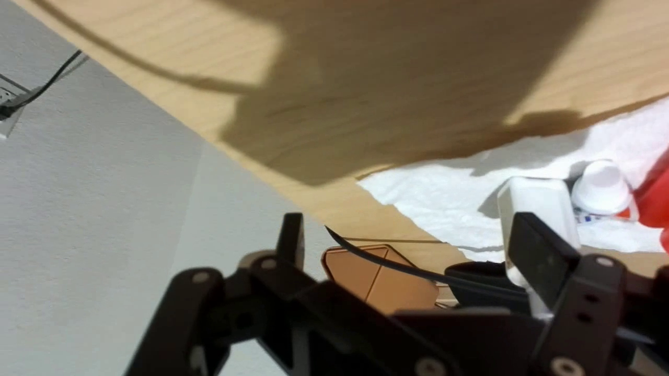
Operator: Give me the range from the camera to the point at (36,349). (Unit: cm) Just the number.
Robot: 78.4
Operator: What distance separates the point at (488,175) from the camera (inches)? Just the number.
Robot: 8.3
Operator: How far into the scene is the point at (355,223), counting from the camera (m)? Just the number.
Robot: 0.303
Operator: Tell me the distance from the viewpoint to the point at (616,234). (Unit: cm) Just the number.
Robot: 27.0
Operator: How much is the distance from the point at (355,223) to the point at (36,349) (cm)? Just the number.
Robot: 84.6
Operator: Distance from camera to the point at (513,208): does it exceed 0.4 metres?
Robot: no
